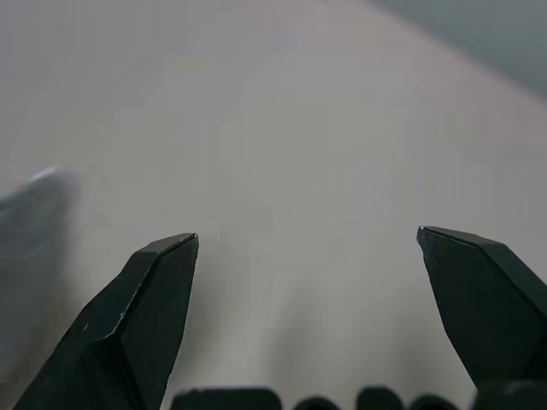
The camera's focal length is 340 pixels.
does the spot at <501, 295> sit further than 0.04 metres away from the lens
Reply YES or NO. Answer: YES
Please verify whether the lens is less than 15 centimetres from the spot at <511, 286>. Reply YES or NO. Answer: YES
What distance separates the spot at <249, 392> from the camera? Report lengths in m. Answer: 0.051 metres.
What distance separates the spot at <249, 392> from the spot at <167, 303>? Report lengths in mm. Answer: 33 millimetres
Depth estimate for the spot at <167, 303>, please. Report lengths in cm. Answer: It's about 7.7 centimetres away.
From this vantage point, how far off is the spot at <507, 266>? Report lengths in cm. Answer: That's 6.9 centimetres.
